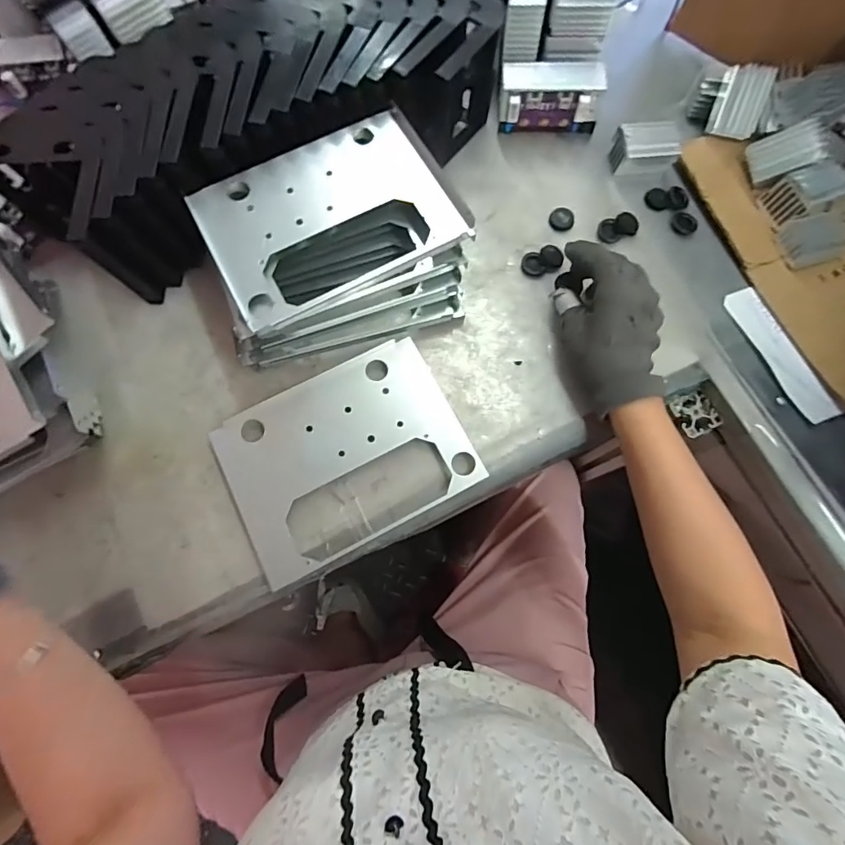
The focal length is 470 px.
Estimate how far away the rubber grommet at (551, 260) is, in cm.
47.1
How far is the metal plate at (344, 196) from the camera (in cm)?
40.3
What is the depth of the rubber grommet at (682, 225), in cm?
49.0
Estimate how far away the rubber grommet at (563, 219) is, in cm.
48.7
